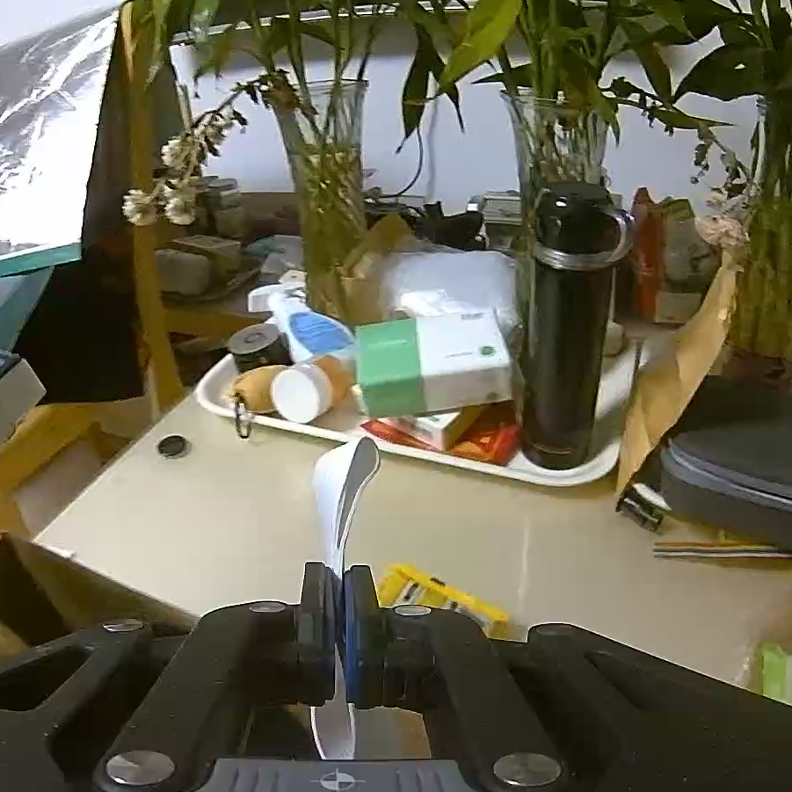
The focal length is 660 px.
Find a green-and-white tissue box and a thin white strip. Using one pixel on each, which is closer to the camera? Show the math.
Green-and-white tissue box: pixel (433, 366), depth ≈ 54.3 cm
Thin white strip: pixel (341, 484), depth ≈ 15.1 cm
Comparison: 15.1 < 54.3
Closer: thin white strip
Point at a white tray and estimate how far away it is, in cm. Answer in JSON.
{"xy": [602, 454], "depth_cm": 53.9}
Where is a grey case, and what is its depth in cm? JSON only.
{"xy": [776, 475], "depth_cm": 39.2}
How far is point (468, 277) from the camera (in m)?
0.667
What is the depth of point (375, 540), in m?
0.507
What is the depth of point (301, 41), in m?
0.585
